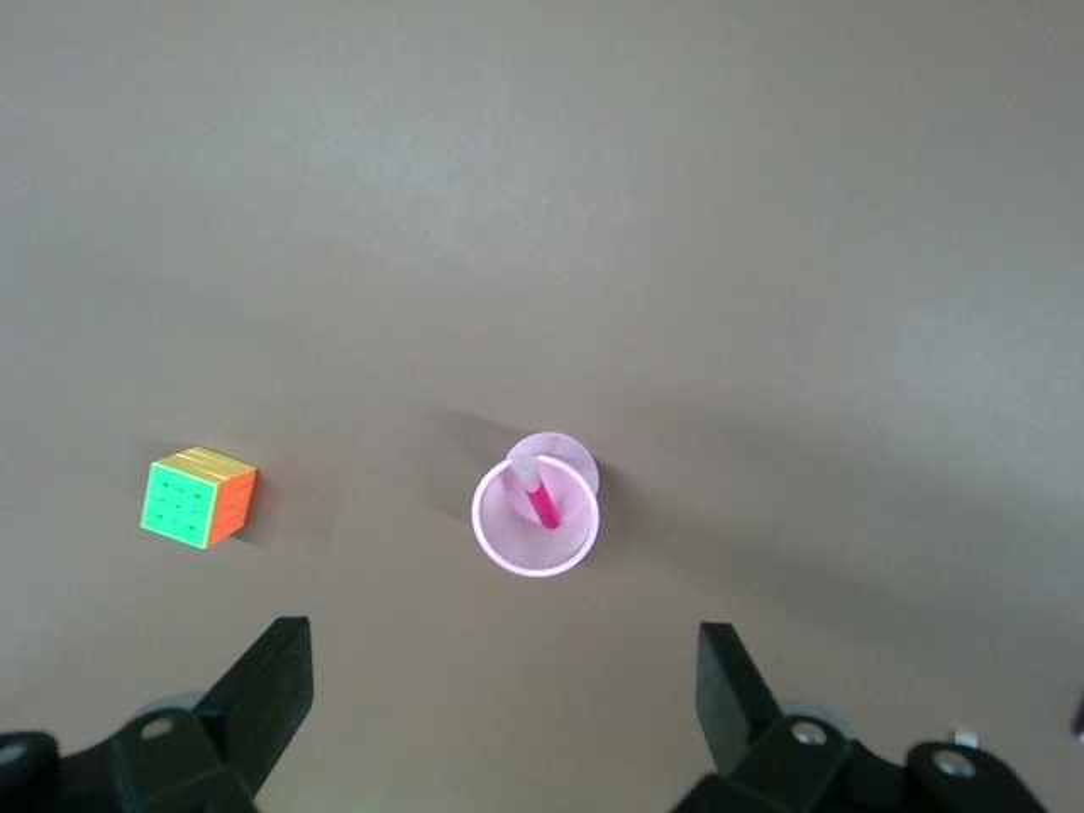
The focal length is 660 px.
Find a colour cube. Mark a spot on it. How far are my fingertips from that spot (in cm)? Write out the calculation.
Where the fingertips would meet: pixel (505, 661), depth ~ 16.4 cm
Colour cube: pixel (197, 490), depth ~ 53.5 cm
Ahead = object depth - fingertip depth = 53.5 - 16.4 = 37.1 cm
Right of the fingertips ~ -27.6 cm
Down from the fingertips ~ 0.1 cm
Straight-line distance = sqrt(ahead**2 + right**2 + down**2) = sqrt(37.1**2 + (-27.6)**2 + 0.1**2) = 46.2 cm
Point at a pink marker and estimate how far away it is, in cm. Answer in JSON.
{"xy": [525, 466], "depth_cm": 44.8}
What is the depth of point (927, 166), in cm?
48.2
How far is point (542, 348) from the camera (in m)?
0.54
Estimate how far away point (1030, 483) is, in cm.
51.2
